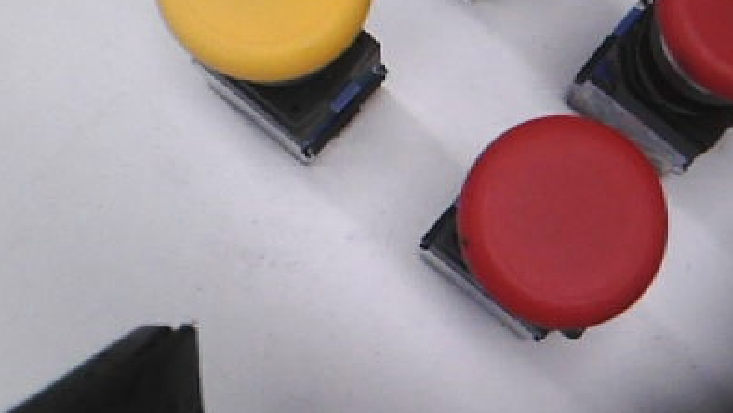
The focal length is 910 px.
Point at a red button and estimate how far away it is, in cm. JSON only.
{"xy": [562, 213], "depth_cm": 16.1}
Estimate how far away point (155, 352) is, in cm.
9.2
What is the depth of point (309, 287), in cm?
22.5
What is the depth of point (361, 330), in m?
0.225
